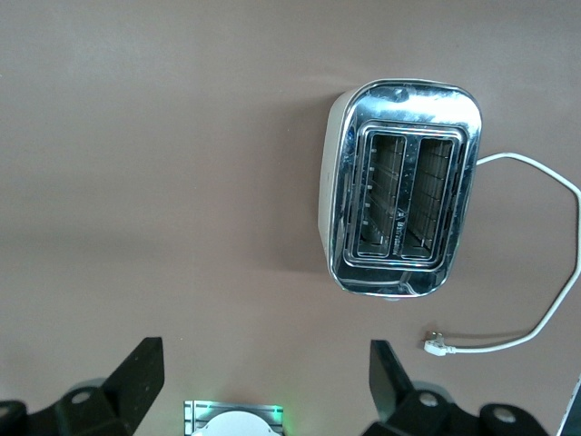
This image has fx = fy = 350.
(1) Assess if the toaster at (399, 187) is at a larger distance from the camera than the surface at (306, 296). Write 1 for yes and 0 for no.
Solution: 0
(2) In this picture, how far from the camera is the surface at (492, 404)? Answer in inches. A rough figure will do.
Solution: roughly 4 in
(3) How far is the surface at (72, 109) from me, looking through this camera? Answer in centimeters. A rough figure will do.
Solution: roughly 53 cm
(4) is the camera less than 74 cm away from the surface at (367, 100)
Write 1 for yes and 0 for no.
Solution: 1
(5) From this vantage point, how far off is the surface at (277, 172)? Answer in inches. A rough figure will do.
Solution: roughly 22 in
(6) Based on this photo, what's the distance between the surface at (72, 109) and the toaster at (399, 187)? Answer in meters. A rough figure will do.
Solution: roughly 0.49 m
